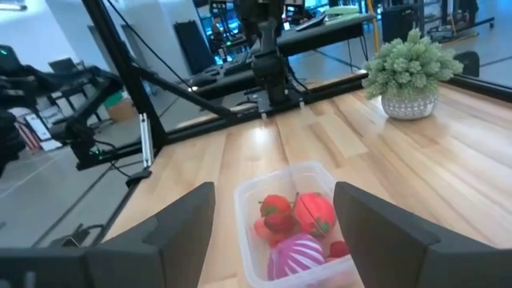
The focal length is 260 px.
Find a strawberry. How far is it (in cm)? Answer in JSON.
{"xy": [274, 204], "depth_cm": 32.8}
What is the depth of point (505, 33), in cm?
322.9
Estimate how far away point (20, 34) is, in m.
4.143
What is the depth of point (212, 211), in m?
0.099
